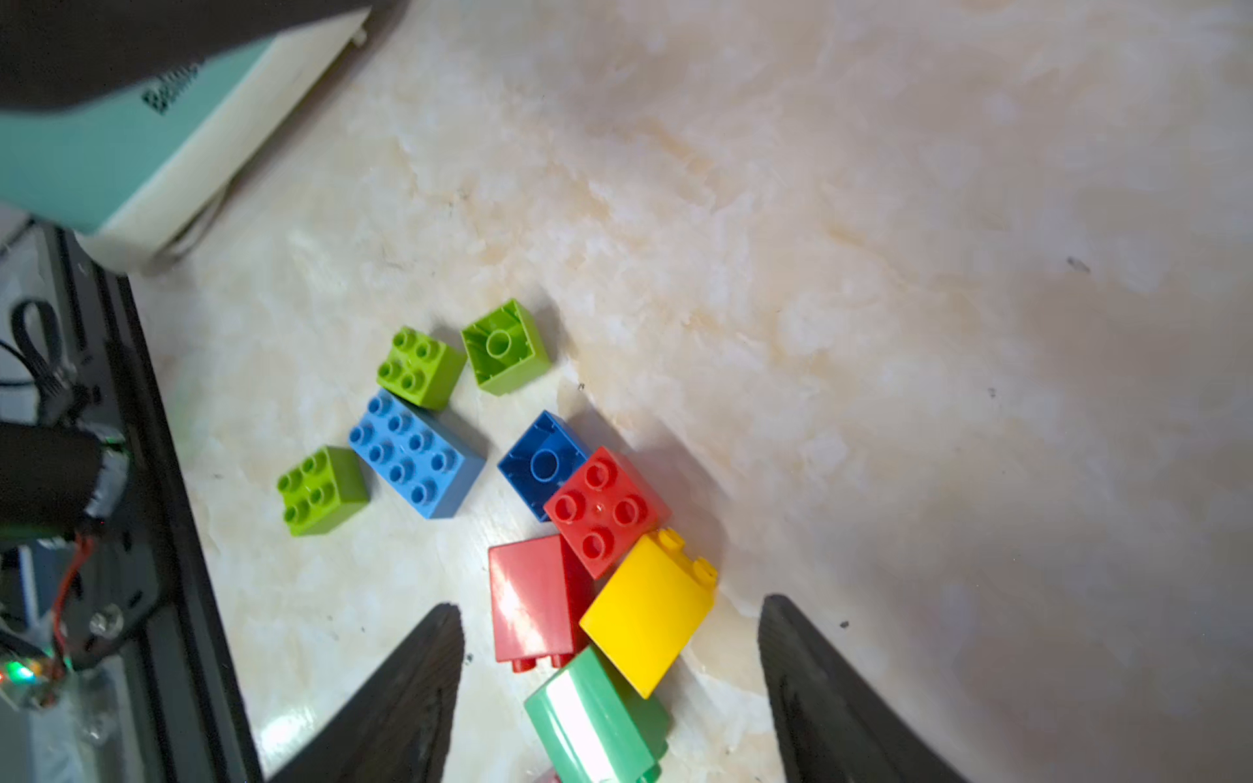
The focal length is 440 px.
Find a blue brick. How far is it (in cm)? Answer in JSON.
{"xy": [424, 460], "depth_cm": 20.7}
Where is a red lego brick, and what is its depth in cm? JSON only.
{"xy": [602, 509], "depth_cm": 15.9}
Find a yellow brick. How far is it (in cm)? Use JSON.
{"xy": [654, 601], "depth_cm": 15.3}
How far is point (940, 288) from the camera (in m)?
0.182
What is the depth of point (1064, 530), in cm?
15.2
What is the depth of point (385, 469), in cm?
21.1
